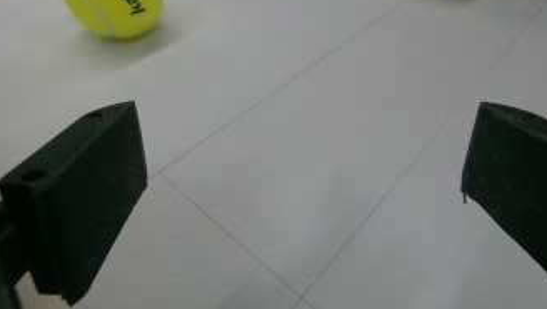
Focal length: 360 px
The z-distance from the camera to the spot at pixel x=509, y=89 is 228 millimeters.
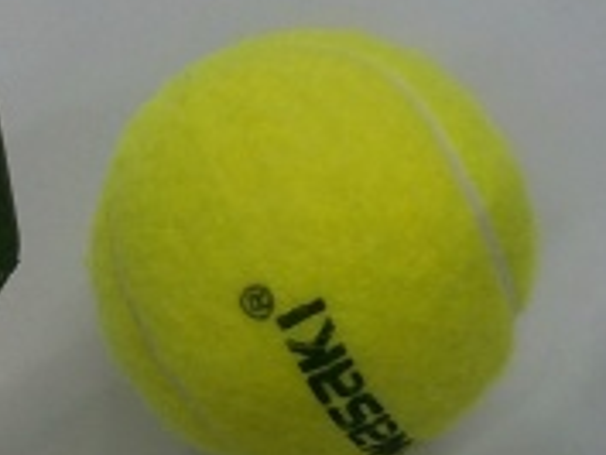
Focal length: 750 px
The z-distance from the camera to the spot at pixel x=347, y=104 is 91 millimeters.
